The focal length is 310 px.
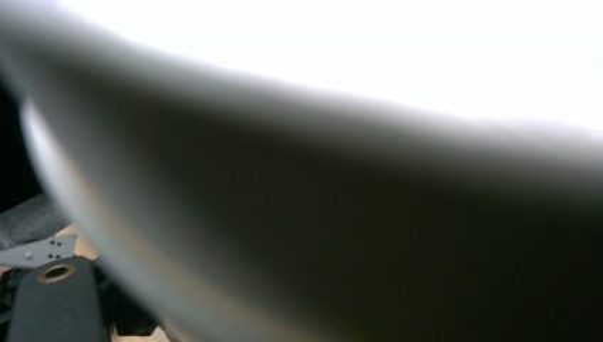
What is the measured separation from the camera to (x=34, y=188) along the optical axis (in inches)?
56.75

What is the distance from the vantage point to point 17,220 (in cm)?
147.1

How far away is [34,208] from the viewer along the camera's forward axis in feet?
5.020

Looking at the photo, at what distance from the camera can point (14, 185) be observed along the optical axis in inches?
54.30
